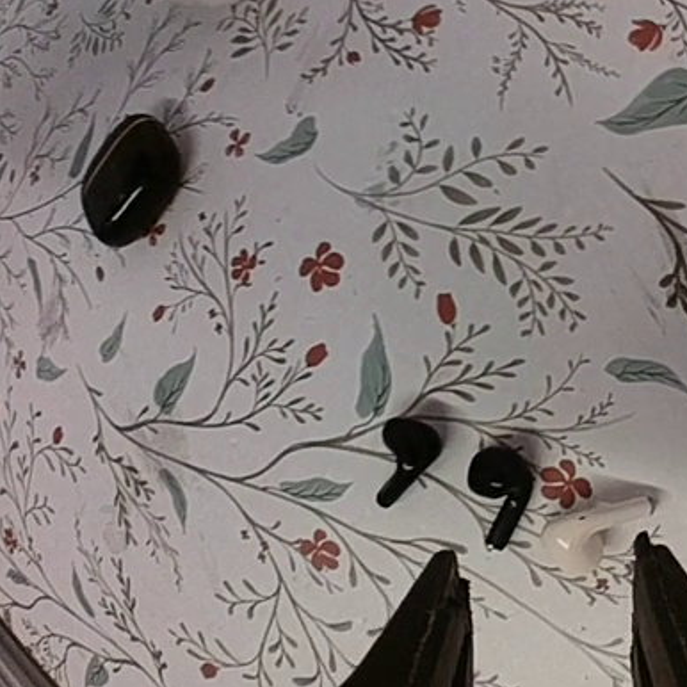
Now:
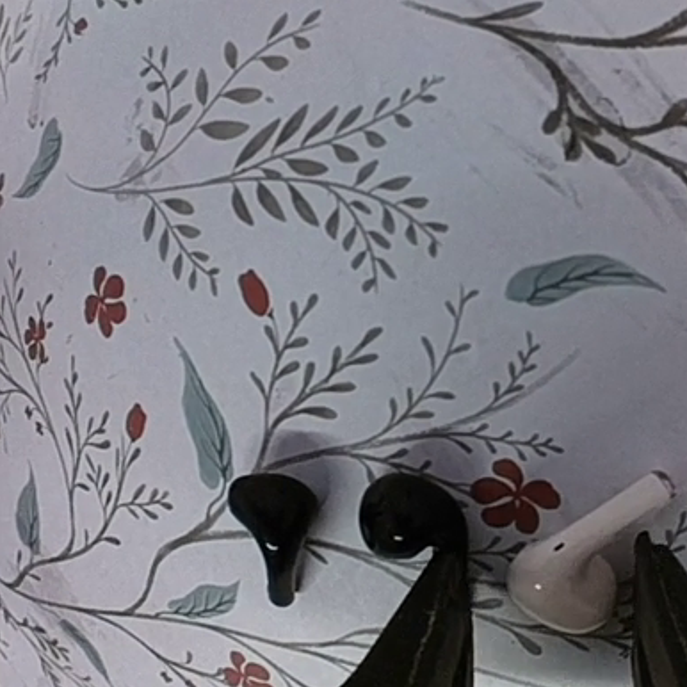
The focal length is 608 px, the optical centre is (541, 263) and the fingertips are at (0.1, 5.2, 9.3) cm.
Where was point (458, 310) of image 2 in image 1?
[574, 367]
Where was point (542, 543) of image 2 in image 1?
[570, 516]
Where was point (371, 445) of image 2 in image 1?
[489, 425]
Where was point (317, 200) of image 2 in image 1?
[510, 269]
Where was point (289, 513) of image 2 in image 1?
[424, 449]
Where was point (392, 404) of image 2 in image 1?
[513, 406]
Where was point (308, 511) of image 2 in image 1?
[435, 452]
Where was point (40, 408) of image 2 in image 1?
[226, 315]
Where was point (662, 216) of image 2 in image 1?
out of view
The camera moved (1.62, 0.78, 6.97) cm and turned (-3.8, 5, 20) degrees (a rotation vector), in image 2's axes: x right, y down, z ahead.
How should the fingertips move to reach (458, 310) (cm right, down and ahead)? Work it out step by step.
Same point in image 1: (574, 367)
Lens distortion: small
With the camera's turn undone = (574, 367) rotated by (3.8, -5, -20) degrees = (548, 318)
Parallax in x = 548 - 458 = 90 px
Pixels from centre = 548 - 541 = 7 px
Depth = (focal length * move right - pixels from centre * move ahead) / parallax = (608 * 1.62 - 7 * 6.97) / 90 = (984.96 - 48.79) / 90 = 936.17 / 90 = 10.4 cm
Right of the camera = (x - centre x) * depth / focal length = (458 - 541) * 10.4 / 608 = -1.4 cm
Down from the camera = (y - centre y) * depth / focal length = (310 - 263) * 10.4 / 608 = 0.8 cm
Offset = (right, down, depth) - fingertips = (-1.4, 0.8, 10.4) - (0.1, 5.2, 9.3) = (-1.5, -4.4, 1.1) cm
Between the fingers? no
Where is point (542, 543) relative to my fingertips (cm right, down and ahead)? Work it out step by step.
Same point in image 1: (570, 516)
Lens distortion: large, but it mostly cancels out here
With the camera's turn undone = (570, 516) rotated by (3.8, -5, -20) degrees = (593, 454)
Parallax in y = 454 - 543 = -89 px
Pixels from centre = 454 - 263 = 191 px
Depth = (focal length * move down - pixels from centre * move ahead) / parallax = (608 * 0.78 - 191 * 6.97) / (-89) = (474.24 - 1331.27) / (-89) = -857.03 / (-89) = 9.6 cm
Right of the camera ~ 0.0 cm
Down from the camera ~ 4.8 cm
Offset = (right, down, depth) - fingertips = (0.0, 4.8, 9.6) - (0.1, 5.2, 9.3) = (-0.1, -0.4, 0.3) cm
Between the fingers? yes
